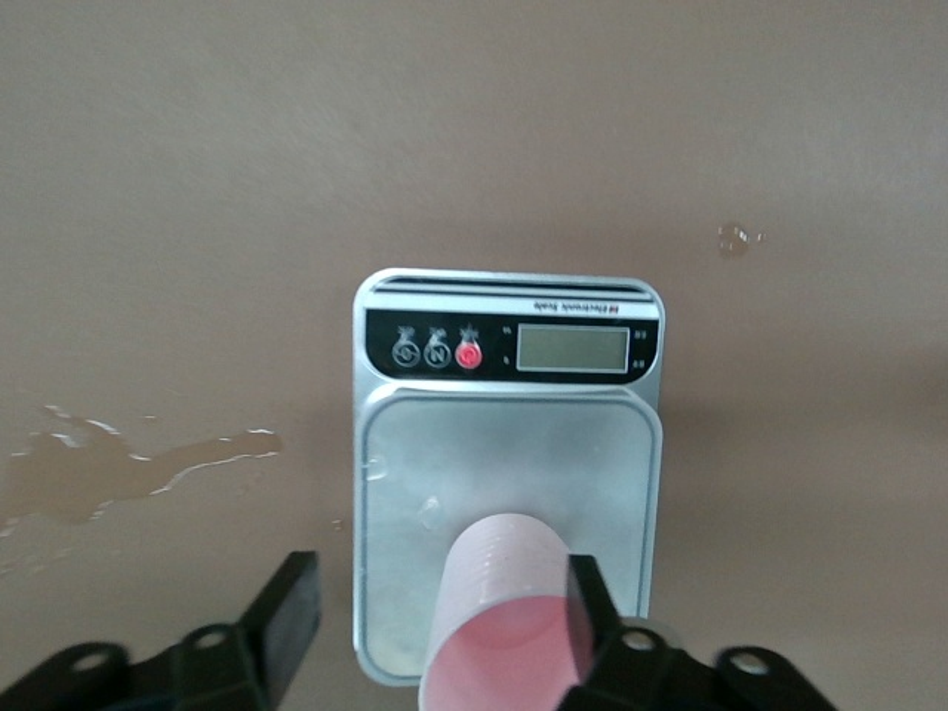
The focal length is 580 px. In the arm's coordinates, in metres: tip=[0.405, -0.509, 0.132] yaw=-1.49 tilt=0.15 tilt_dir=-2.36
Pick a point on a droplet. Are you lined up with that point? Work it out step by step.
Droplet: at (433, 511)
Going straight down, the gripper lands at: (434, 453)
Error right in the image ≈ -0.001 m
Error up in the image ≈ -0.027 m
Image right, in the arm's axes = (cos(yaw), sin(yaw)) = (cos(-1.49), sin(-1.49)) = (0.081, -0.997)
Image up, in the arm's axes = (-sin(yaw), cos(yaw)) = (0.997, 0.081)
Move = error right * image right + error up * image up = -0.001 * (0.081, -0.997) + (-0.027) * (0.997, 0.081) = (-0.027, -0.001) m
New position = tip + move = (0.405, -0.509) + (-0.027, -0.001) = (0.378, -0.510) m
Distance to move = sqrt((-0.027)^2 + (-0.001)^2) = 0.027 m
Lined up (within 0.02 m)? 0.027 >= 0.02, so no
